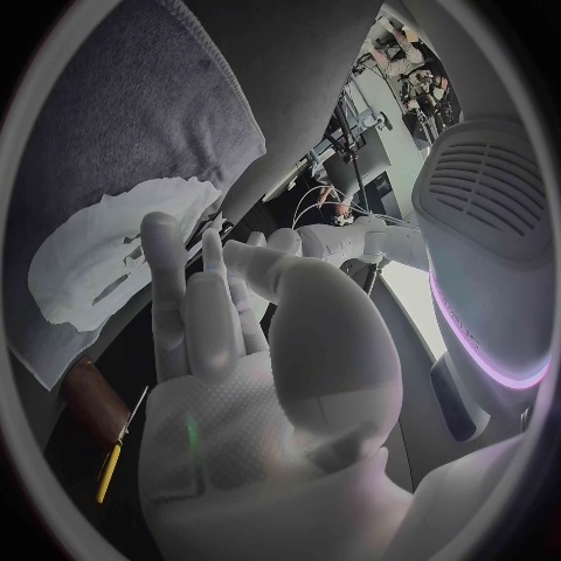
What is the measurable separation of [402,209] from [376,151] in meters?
1.488

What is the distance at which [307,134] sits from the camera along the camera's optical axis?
0.330 m

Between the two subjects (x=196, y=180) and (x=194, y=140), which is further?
(x=196, y=180)

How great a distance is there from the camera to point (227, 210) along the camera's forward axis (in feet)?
1.320

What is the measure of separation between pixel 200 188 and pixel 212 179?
1.9 centimetres

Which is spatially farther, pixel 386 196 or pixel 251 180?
pixel 386 196

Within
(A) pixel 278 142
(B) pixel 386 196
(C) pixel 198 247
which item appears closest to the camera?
(A) pixel 278 142

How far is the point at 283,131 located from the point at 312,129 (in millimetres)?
147

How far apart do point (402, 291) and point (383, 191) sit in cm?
118.5

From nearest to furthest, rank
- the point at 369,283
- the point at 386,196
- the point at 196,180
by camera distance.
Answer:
1. the point at 196,180
2. the point at 369,283
3. the point at 386,196

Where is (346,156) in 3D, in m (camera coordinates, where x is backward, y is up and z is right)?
(-0.629, 0.482, 0.343)

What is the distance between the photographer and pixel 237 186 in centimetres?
30.5

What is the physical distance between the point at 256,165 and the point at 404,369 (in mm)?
1977

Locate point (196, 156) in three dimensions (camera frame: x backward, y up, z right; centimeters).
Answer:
(-12.1, 9.5, -7.5)

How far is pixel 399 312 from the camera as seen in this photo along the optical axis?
1565 millimetres

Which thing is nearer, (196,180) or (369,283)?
(196,180)

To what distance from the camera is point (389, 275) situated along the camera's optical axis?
1.834 metres

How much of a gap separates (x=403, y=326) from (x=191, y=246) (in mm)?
2086

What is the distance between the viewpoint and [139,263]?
167 millimetres

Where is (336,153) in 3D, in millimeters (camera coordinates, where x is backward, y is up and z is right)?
(-1023, 787, 467)

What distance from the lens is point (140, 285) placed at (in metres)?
0.228

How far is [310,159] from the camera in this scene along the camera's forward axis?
1.151 m

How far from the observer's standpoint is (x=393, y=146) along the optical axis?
4.923 ft
